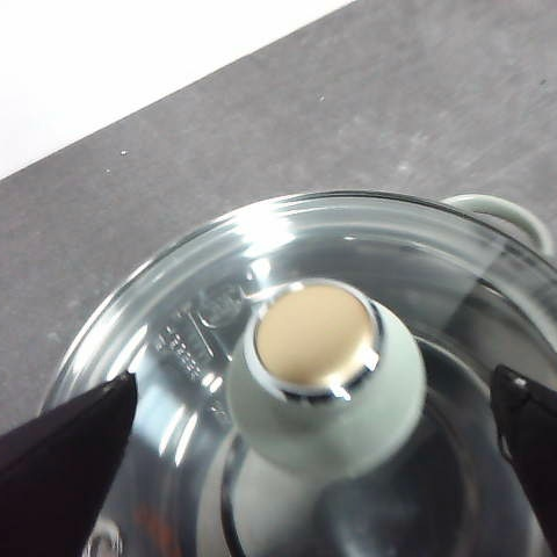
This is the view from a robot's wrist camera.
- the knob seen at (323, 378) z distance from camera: 16.5 centimeters
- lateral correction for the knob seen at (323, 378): 0.3 centimeters to the right
